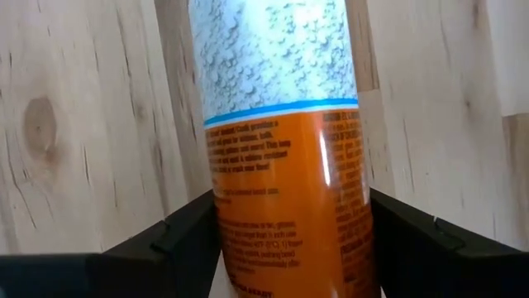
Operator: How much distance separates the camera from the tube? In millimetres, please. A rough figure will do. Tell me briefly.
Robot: The depth of the tube is 71 mm.
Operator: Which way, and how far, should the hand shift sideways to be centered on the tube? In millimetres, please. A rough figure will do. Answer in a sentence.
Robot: I need to move sideways to line up with the tube, and the move is 7 mm to the left.
